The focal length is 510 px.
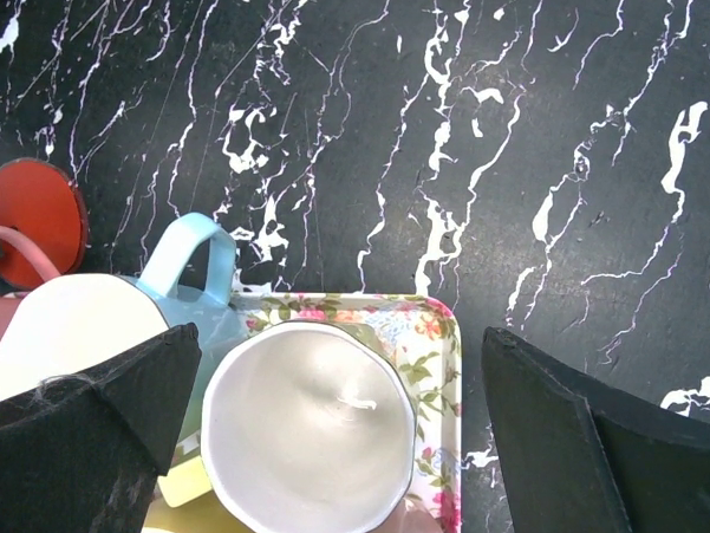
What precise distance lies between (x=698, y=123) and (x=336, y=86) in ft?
0.671

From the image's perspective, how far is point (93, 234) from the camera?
333 millimetres

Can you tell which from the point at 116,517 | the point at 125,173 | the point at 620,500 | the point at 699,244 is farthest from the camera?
the point at 125,173

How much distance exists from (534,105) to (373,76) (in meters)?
0.095

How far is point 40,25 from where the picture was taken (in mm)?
347

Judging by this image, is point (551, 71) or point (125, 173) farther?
point (125, 173)

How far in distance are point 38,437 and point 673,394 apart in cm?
29.8

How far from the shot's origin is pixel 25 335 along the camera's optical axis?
208 millimetres

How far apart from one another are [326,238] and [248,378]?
4.89 inches

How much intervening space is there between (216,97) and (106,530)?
10.98 inches

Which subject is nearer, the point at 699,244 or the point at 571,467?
the point at 571,467

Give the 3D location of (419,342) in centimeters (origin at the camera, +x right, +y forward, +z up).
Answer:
(3.7, 29.3, -4.3)

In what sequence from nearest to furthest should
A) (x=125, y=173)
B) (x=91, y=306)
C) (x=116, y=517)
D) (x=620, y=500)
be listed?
(x=620, y=500) → (x=116, y=517) → (x=91, y=306) → (x=125, y=173)

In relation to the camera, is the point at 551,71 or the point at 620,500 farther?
the point at 551,71

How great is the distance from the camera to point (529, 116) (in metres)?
0.292

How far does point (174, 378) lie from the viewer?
0.426ft

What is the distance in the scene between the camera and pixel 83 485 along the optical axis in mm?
87

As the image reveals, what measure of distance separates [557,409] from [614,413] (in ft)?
0.041

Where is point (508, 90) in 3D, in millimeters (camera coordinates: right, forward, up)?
(88, 294, 101)

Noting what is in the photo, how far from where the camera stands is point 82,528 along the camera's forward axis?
0.087 meters

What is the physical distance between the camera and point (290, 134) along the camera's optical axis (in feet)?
1.033

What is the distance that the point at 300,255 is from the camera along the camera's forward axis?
31.0 centimetres

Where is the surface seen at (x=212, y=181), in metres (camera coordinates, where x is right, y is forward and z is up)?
(-0.089, 0.322, 0.053)
